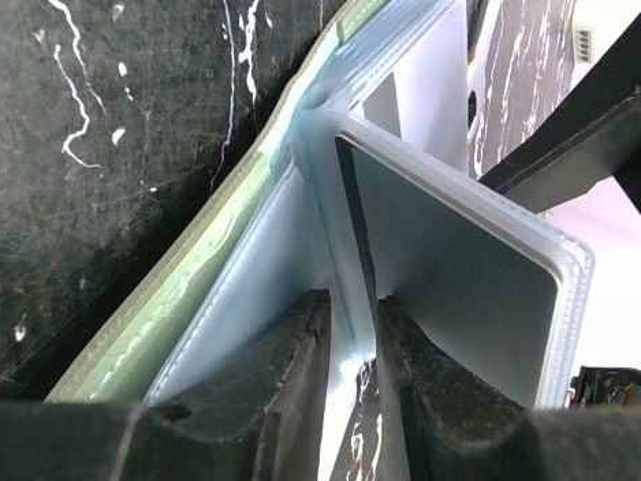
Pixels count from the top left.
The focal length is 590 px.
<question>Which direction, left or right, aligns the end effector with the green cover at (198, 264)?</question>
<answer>left</answer>
